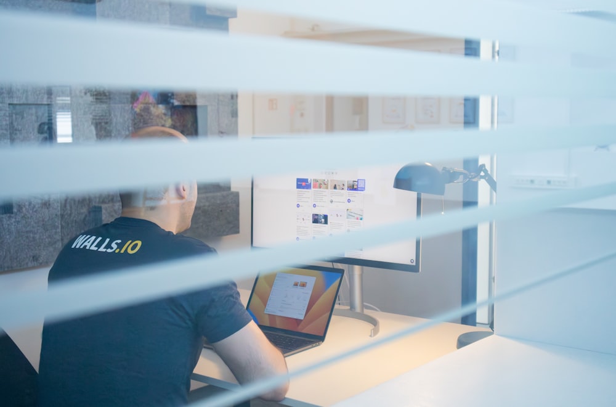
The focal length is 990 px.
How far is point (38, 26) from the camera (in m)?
1.27
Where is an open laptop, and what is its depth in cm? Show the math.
Location: (295, 305)
Opposite edges: (263, 331), (339, 268)
Span in pixels = √((339 - 263)² + (331 - 268)²) = 99 px
Real span ≈ 30.0 cm
Depth = focal length × real span / span in pixels = 990 × 30.0 / 99 = 300.0 cm
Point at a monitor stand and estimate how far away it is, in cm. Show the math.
Location: (357, 300)
Opposite edges: (352, 266), (370, 335)
Span in pixels = √((370 - 352)² + (335 - 266)²) = 71 px
Real span ≈ 23.0 cm
Depth = focal length × real span / span in pixels = 990 × 23.0 / 71 = 320.7 cm
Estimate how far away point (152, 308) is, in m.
2.48
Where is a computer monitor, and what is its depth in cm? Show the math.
Location: (336, 212)
Opposite edges: (253, 201), (418, 216)
Span in pixels = √((418 - 253)² + (216 - 201)²) = 166 px
Real span ≈ 51.5 cm
Depth = focal length × real span / span in pixels = 990 × 51.5 / 166 = 307.1 cm
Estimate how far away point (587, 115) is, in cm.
207.5
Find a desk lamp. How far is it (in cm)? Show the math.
Location: (436, 187)
Opposite edges: (429, 163), (484, 337)
Span in pixels = √((484 - 429)² + (337 - 163)²) = 182 px
Real span ≈ 49.4 cm
Depth = focal length × real span / span in pixels = 990 × 49.4 / 182 = 268.7 cm
